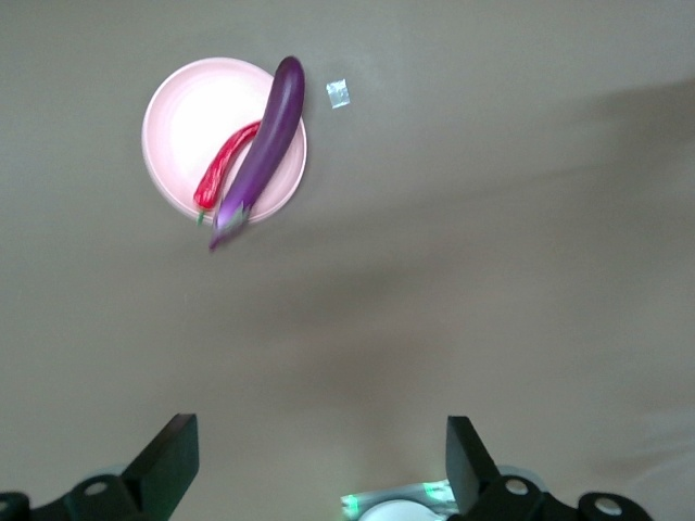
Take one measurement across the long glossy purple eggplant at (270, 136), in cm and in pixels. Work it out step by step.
Actual size ≈ 21.6 cm
Edge pixels: (231, 233), (301, 64)
Size in the image = √((301 − 231)² + (233 − 64)²) = 183 px
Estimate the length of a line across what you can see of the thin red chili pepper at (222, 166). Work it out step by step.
Actual size ≈ 11.9 cm
Edge pixels: (199, 208), (246, 125)
Size in the image = √((246 − 199)² + (208 − 125)²) = 95 px
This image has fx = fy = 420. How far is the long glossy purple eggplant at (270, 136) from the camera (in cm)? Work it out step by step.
Distance from the camera = focal length × actual size / size in the image = 420 × 21.6 / 183 = 49.6 cm
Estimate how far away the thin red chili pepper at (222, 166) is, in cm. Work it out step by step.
Distance from the camera = focal length × actual size / size in the image = 420 × 11.9 / 95 = 52.6 cm
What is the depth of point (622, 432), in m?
0.720
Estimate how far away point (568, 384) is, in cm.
68.5
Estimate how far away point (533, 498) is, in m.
0.099
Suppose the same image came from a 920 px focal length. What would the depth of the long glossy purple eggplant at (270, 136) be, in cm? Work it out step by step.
Distance from the camera = focal length × actual size / size in the image = 920 × 21.6 / 183 = 108.6 cm
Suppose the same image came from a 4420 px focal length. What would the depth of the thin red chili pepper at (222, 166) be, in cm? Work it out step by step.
Distance from the camera = focal length × actual size / size in the image = 4420 × 11.9 / 95 = 553.7 cm
